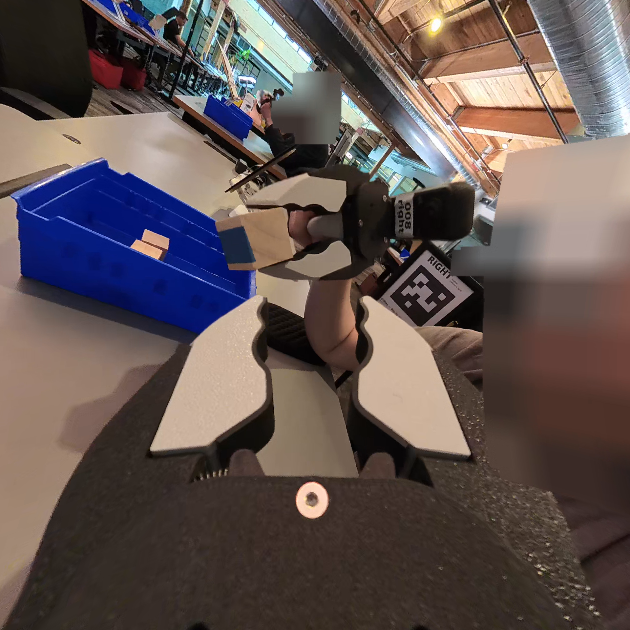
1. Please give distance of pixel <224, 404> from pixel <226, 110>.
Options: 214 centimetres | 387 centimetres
214 centimetres
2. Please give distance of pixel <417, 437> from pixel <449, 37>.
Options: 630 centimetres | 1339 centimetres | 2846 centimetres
630 centimetres
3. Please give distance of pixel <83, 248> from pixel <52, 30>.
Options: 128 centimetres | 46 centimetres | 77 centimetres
128 centimetres
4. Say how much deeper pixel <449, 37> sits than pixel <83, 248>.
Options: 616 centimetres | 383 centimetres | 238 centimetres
383 centimetres
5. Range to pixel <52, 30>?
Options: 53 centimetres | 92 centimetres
92 centimetres
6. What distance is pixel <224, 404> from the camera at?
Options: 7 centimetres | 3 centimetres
7 centimetres
